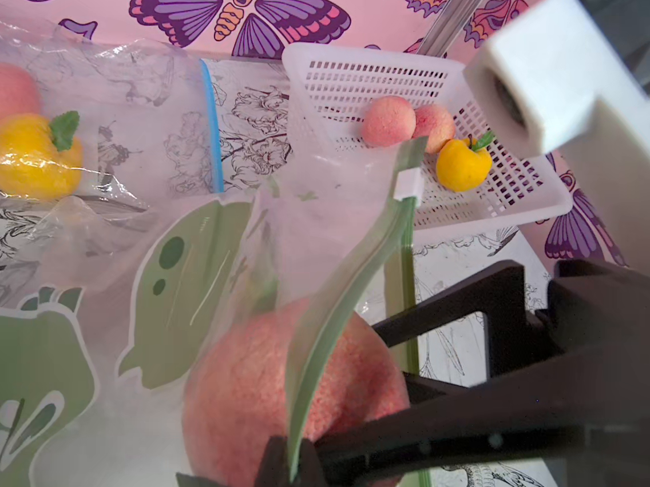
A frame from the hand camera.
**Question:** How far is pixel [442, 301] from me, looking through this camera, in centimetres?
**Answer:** Roughly 15.5 centimetres.

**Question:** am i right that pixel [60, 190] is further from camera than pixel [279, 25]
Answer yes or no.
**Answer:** no

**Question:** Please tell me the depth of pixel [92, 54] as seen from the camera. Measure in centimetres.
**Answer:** 44.3 centimetres, roughly.

